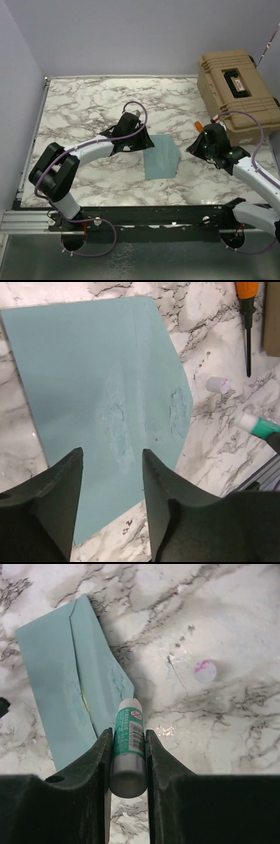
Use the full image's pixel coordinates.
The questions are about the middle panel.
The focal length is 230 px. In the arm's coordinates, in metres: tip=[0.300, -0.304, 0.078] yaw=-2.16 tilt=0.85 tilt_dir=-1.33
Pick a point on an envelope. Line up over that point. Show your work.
Envelope: at (80, 387)
Where the gripper would land: (70, 430)
Offset right in the image ≈ 0.010 m
Offset up in the image ≈ 0.037 m
Image right, in the arm's axes = (cos(yaw), sin(yaw)) = (cos(-2.16), sin(-2.16)) = (-0.556, -0.831)
Image up, in the arm's axes = (-sin(yaw), cos(yaw)) = (0.831, -0.556)
Move = offset right × image right + offset up × image up = 0.010 × (-0.556, -0.831) + 0.037 × (0.831, -0.556) = (0.025, -0.029) m
New position = tip + move = (0.300, -0.304) + (0.025, -0.029) = (0.325, -0.333) m
Distance to move = √(0.025² + (-0.029)²) = 0.038 m
Lined up before moving (within 0.02 m)? 0.038 ≥ 0.02, so no
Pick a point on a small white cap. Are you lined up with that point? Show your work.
Small white cap: at (218, 384)
Where the gripper would land: (70, 430)
Offset right in the image ≈ 0.196 m
Offset up in the image ≈ 0.027 m
Image right, in the arm's axes = (cos(yaw), sin(yaw)) = (cos(-2.16), sin(-2.16)) = (-0.556, -0.831)
Image up, in the arm's axes = (-sin(yaw), cos(yaw)) = (0.831, -0.556)
Move = offset right × image right + offset up × image up = 0.196 × (-0.556, -0.831) + 0.027 × (0.831, -0.556) = (-0.087, -0.178) m
New position = tip + move = (0.300, -0.304) + (-0.087, -0.178) = (0.213, -0.482) m
Distance to move = √((-0.087)² + (-0.178)²) = 0.198 m
Lined up (within 0.02 m)? 0.198 ≥ 0.02, so no
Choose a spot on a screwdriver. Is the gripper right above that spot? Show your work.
Screwdriver: at (247, 323)
Where the gripper would land: (70, 430)
Offset right in the image ≈ 0.258 m
Offset up in the image ≈ 0.105 m
Image right, in the arm's axes = (cos(yaw), sin(yaw)) = (cos(-2.16), sin(-2.16)) = (-0.556, -0.831)
Image up, in the arm's axes = (-sin(yaw), cos(yaw)) = (0.831, -0.556)
Move = offset right × image right + offset up × image up = 0.258 × (-0.556, -0.831) + 0.105 × (0.831, -0.556) = (-0.056, -0.273) m
New position = tip + move = (0.300, -0.304) + (-0.056, -0.273) = (0.244, -0.577) m
Distance to move = √((-0.056)² + (-0.273)²) = 0.279 m
Lined up (within 0.02 m)? 0.279 ≥ 0.02, so no
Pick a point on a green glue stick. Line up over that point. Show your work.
Green glue stick: at (258, 423)
Where the gripper would land: (70, 430)
Offset right in the image ≈ 0.156 m
Offset up in the image ≈ -0.001 m
Image right, in the arm's axes = (cos(yaw), sin(yaw)) = (cos(-2.16), sin(-2.16)) = (-0.556, -0.831)
Image up, in the arm's axes = (-sin(yaw), cos(yaw)) = (0.831, -0.556)
Move = offset right × image right + offset up × image up = 0.156 × (-0.556, -0.831) + (-0.001) × (0.831, -0.556) = (-0.088, -0.129) m
New position = tip + move = (0.300, -0.304) + (-0.088, -0.129) = (0.212, -0.433) m
Distance to move = √((-0.088)² + (-0.129)²) = 0.156 m
Lined up before moving (within 0.02 m)? 0.156 ≥ 0.02, so no
